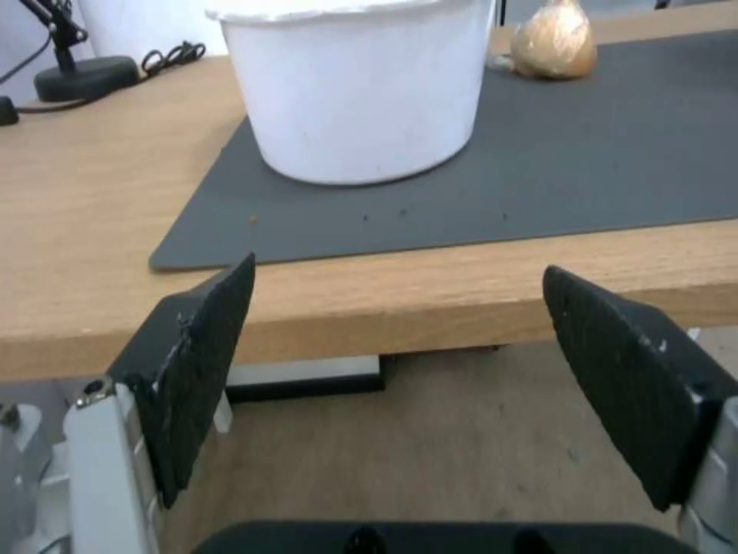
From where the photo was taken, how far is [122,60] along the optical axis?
0.63m

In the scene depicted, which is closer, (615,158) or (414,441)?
(615,158)

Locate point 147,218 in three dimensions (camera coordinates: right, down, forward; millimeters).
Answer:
(-170, -35, 289)

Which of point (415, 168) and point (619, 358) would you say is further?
point (415, 168)

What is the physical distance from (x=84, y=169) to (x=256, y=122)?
0.686 feet

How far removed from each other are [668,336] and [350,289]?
0.15 meters

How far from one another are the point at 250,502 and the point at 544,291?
1.01m

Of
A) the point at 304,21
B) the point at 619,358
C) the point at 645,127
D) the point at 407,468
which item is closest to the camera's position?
the point at 619,358

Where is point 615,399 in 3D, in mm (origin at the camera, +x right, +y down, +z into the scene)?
(61, 22, 92)

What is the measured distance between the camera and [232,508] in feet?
3.15

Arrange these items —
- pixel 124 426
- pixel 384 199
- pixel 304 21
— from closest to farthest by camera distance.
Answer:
pixel 124 426 → pixel 304 21 → pixel 384 199

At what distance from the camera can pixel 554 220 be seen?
0.24 m

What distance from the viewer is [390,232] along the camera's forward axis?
0.24 m

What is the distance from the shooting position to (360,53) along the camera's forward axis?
229 mm

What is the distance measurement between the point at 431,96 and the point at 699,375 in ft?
0.71

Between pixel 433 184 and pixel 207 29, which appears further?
pixel 207 29

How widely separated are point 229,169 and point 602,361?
12.19 inches

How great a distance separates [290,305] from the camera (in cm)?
20.8

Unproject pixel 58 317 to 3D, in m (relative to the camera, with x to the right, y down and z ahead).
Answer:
(-0.181, 0.017, 0.216)

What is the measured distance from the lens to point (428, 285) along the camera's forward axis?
0.693 ft

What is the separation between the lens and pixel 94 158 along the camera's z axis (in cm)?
38.7

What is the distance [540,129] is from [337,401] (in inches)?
36.92

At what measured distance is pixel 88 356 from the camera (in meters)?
0.21
